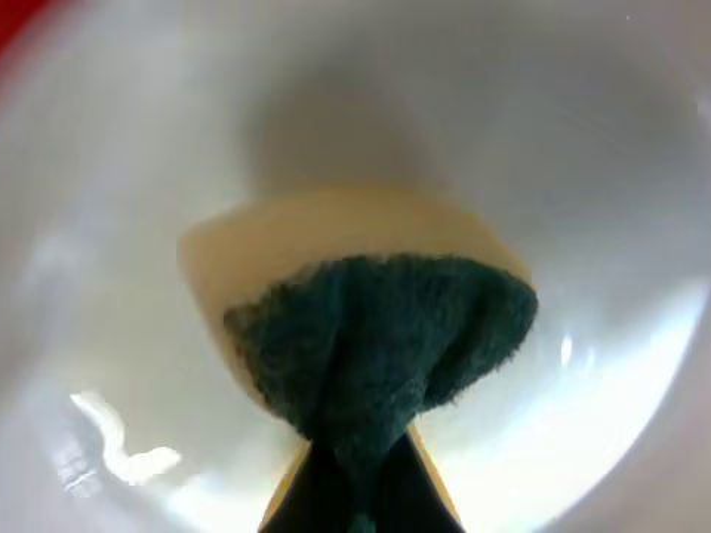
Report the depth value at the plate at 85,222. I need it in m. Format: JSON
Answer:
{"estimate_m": 0.089}
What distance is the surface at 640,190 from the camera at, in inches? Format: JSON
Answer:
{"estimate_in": 4.1}
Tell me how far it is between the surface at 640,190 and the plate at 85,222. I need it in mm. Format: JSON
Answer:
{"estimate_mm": 115}
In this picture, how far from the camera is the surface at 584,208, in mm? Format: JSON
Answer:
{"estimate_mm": 104}
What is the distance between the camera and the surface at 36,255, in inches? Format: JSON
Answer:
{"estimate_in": 3.5}
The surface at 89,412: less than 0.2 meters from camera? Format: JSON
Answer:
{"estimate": true}
